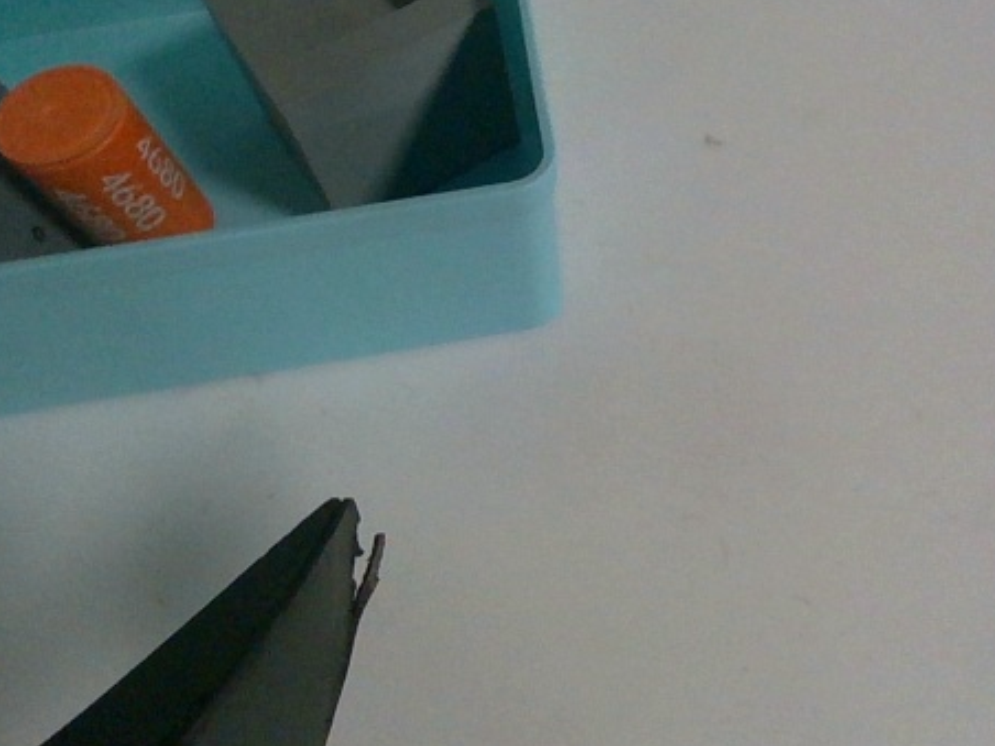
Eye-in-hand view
What advance is still needed to bring the fingertips level with the orange cylinder at pixel (69, 128)? Approximately 8.9 inches
Quick one: lateral offset from the jaws to the orange cylinder at pixel (69, 128)? 8.0 inches left
